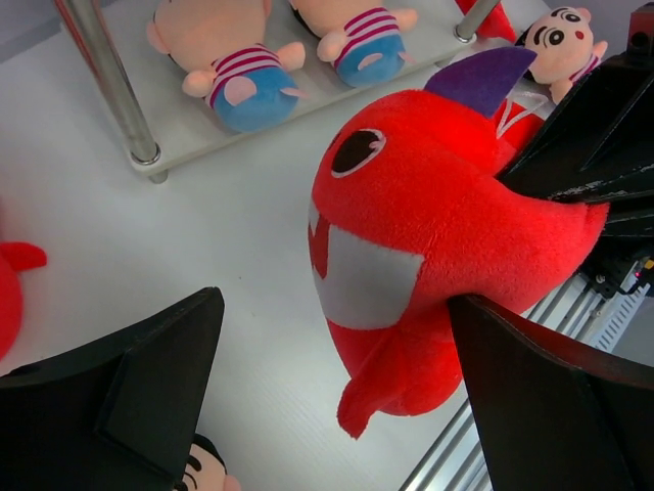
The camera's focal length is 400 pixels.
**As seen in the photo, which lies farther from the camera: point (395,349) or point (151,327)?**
Point (395,349)

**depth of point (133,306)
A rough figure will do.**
45 cm

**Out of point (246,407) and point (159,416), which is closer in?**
Point (159,416)

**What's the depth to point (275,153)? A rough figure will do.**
53 cm

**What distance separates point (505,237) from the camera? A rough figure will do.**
12 cm

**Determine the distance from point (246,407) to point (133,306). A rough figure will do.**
17 cm

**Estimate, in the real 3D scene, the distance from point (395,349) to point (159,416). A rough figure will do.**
8 cm

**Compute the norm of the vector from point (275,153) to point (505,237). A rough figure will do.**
44 cm

